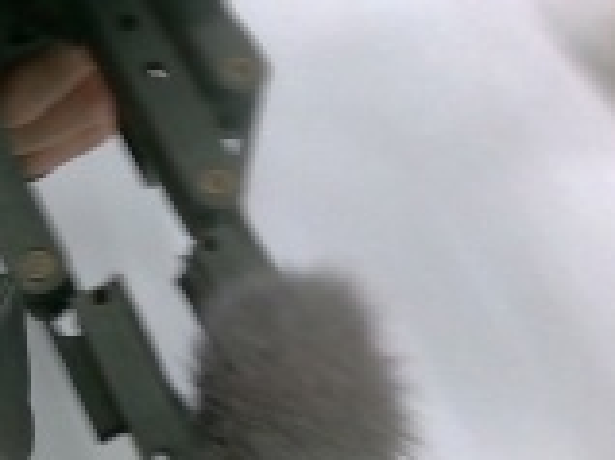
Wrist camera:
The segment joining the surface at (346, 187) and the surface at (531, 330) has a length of nine centimetres.
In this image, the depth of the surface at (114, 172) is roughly thirty-five centimetres.
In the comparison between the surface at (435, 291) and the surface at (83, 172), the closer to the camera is the surface at (435, 291).
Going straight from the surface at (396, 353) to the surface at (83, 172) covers sixteen centimetres.
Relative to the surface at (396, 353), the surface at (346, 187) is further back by five centimetres.
